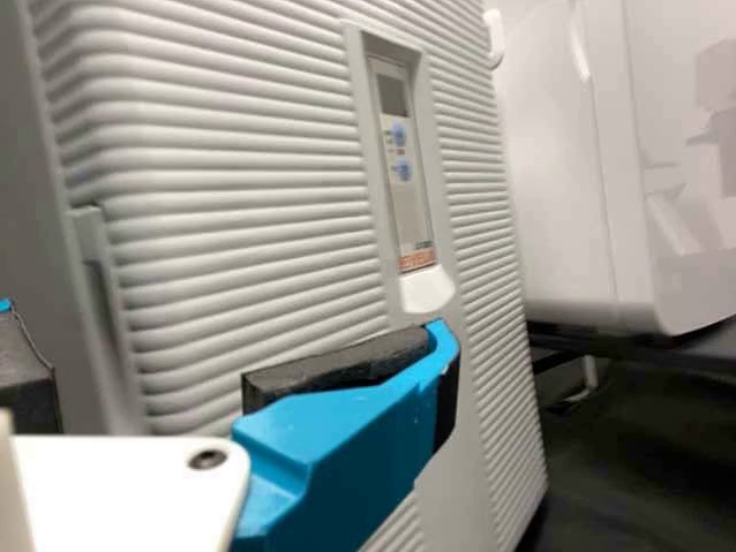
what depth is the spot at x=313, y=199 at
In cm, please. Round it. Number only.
23
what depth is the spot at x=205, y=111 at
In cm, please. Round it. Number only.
19
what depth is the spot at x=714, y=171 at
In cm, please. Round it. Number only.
45
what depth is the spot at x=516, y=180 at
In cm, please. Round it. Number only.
50
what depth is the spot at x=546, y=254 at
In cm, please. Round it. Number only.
49
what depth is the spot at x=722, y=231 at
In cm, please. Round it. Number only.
46
